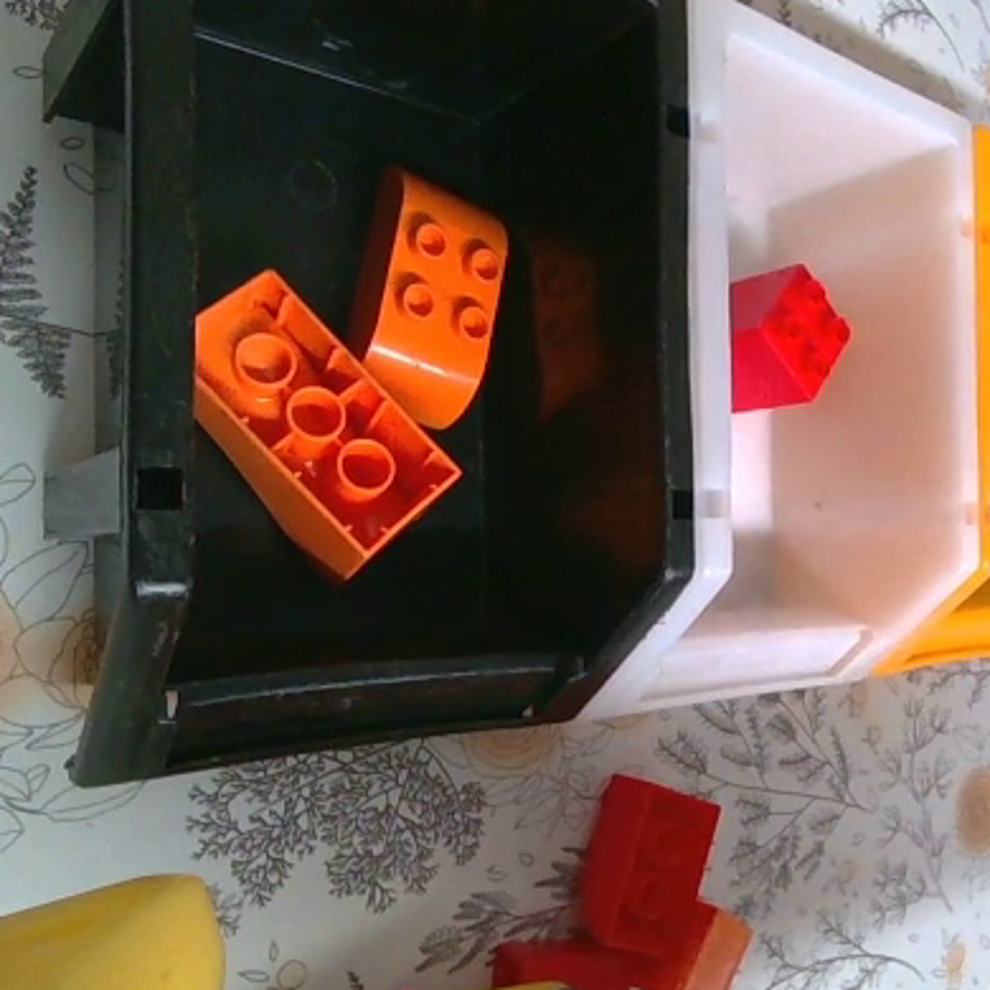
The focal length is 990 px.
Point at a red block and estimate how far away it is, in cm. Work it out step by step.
Position in the image: (793, 336)
Opposite edges: (788, 267), (791, 405)
Span in the image = sqrt((791 - 788)**2 + (405 - 267)**2) = 138 px
Real span ~ 4.3 cm
Depth = focal length * real span / span in the image = 990 * 4.3 / 138 = 30.8 cm
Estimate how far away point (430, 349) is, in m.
0.249
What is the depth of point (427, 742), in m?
0.272
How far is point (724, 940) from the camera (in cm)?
30.1
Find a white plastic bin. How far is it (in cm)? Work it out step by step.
Position in the image: (831, 171)
Opposite edges: (774, 688), (863, 70)
Span in the image = sqrt((863 - 774)**2 + (688 - 70)**2) = 624 px
Real span ~ 18.2 cm
Depth = focal length * real span / span in the image = 990 * 18.2 / 624 = 28.9 cm
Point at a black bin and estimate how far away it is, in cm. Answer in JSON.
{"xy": [252, 79], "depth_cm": 24.0}
